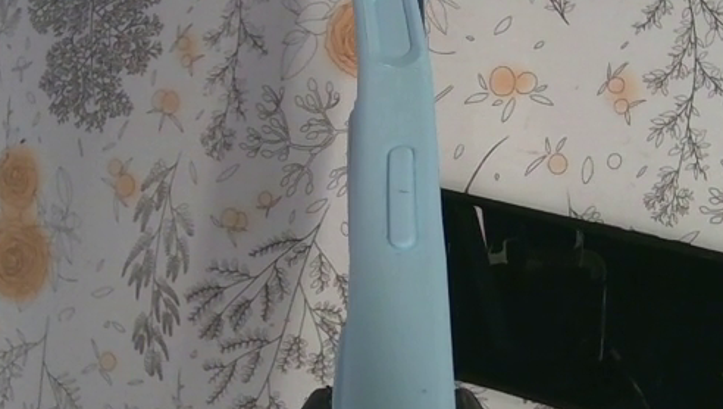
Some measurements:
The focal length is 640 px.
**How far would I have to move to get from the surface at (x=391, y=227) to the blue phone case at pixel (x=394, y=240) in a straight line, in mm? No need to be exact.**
2 millimetres

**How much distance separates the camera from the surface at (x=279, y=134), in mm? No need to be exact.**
300 millimetres

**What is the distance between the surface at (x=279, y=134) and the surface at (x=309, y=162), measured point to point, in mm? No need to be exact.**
20 millimetres

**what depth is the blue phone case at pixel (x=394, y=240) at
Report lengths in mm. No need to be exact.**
80 millimetres

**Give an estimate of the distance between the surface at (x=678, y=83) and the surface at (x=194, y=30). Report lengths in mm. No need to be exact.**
222 millimetres

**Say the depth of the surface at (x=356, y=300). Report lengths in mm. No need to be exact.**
77 millimetres

